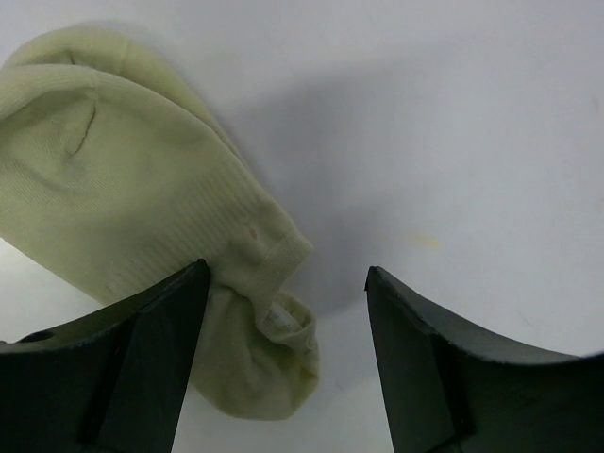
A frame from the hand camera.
depth reading for the spot at pixel (162,145): 13cm
the spot at pixel (54,419) camera range: 6cm
larger camera distance the spot at pixel (232,184) or the spot at pixel (481,231): the spot at pixel (481,231)
the spot at pixel (95,373) depth (from camera): 7cm
